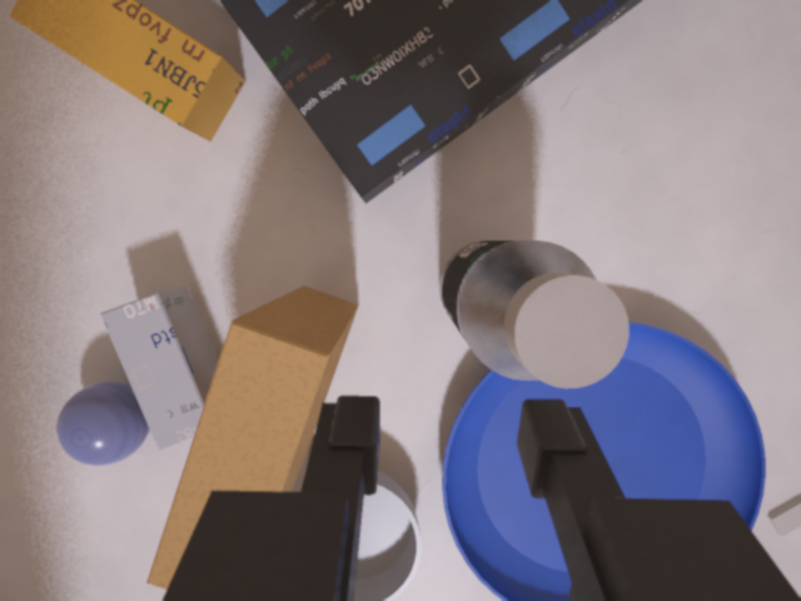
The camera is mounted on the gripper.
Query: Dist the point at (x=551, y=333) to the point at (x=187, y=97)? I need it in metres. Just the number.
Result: 0.179
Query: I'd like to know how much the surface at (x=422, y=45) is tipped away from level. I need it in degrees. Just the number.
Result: 0
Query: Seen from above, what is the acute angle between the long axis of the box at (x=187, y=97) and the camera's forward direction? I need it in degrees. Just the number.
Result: 54
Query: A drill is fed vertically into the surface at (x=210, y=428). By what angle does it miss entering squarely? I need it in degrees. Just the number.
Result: 0
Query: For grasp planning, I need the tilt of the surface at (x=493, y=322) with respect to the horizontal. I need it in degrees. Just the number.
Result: 66
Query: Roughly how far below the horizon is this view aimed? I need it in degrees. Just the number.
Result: 83
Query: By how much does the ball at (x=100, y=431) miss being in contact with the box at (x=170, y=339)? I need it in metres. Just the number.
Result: 0.007
